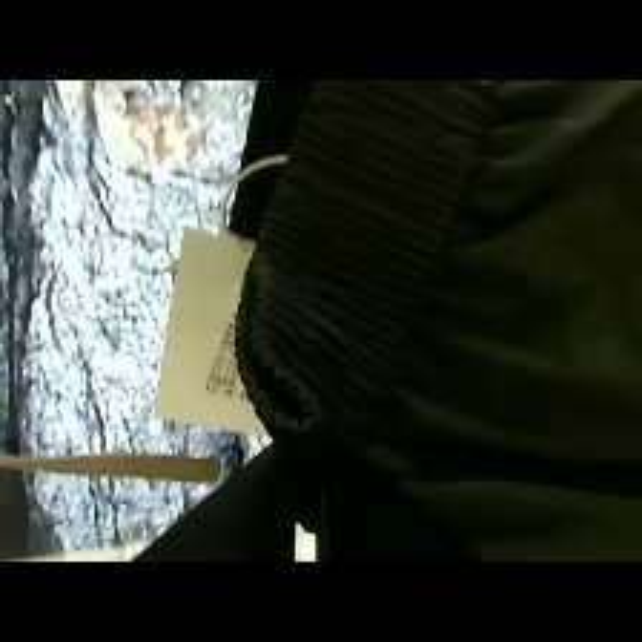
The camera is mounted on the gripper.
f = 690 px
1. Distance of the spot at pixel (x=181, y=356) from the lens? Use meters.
0.276
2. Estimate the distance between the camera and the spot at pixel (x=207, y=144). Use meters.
0.273
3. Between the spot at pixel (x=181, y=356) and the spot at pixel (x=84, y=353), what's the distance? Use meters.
0.040
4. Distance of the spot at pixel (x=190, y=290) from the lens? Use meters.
0.272
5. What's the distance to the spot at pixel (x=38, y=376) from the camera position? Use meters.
0.280
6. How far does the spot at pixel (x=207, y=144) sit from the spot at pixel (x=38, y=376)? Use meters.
0.116
